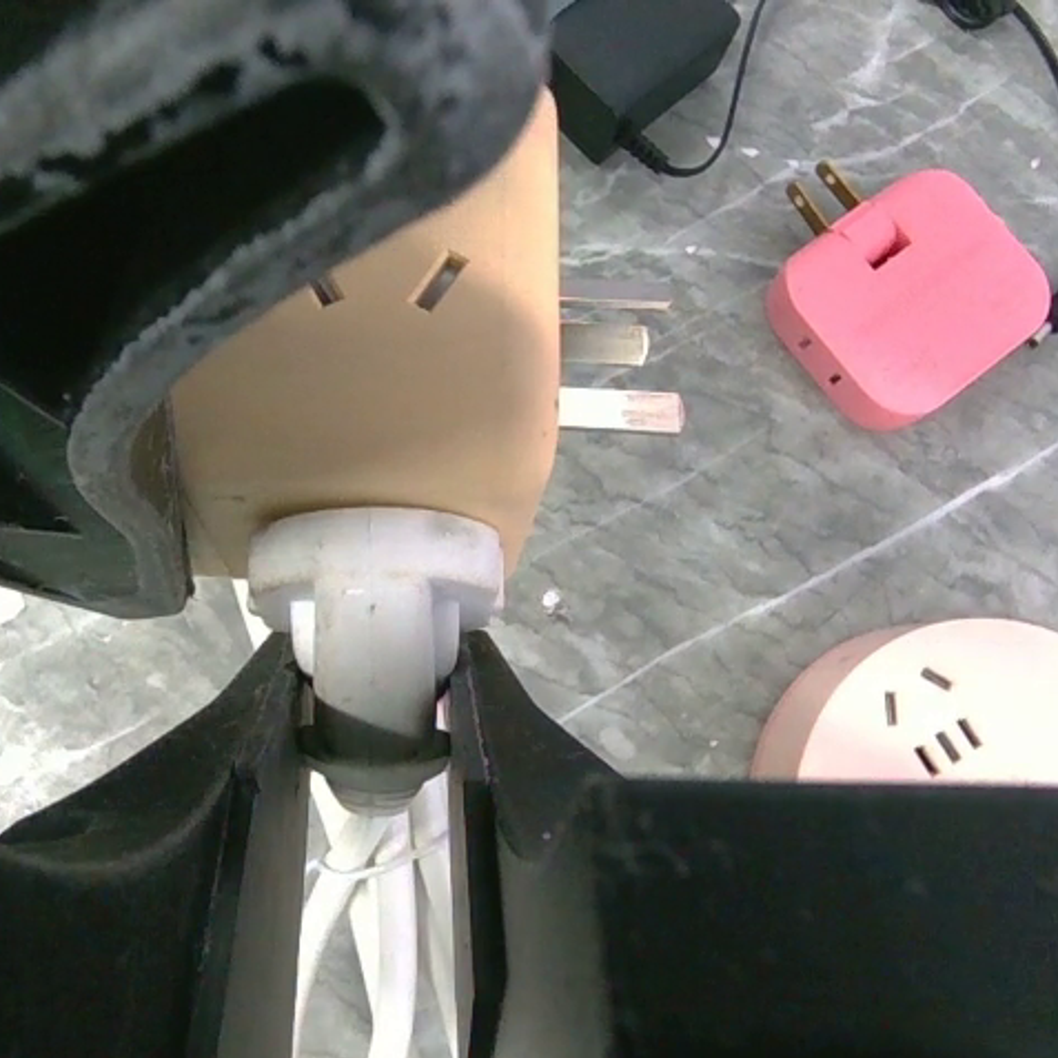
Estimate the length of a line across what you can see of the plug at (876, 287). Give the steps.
Actual size ≈ 6.7 cm
Edge pixels: (791, 351), (987, 205)
Apparent size = √((987 - 791)² + (351 - 205)²) = 244 px
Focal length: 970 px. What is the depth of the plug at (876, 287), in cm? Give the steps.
Distance = focal length · actual size / apparent size = 970 · 6.7 / 244 = 26.6 cm
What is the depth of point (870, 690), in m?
0.226
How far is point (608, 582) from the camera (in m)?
0.257
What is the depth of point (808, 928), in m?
0.032
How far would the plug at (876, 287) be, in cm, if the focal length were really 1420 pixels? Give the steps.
Distance = focal length · actual size / apparent size = 1420 · 6.7 / 244 = 39.0 cm
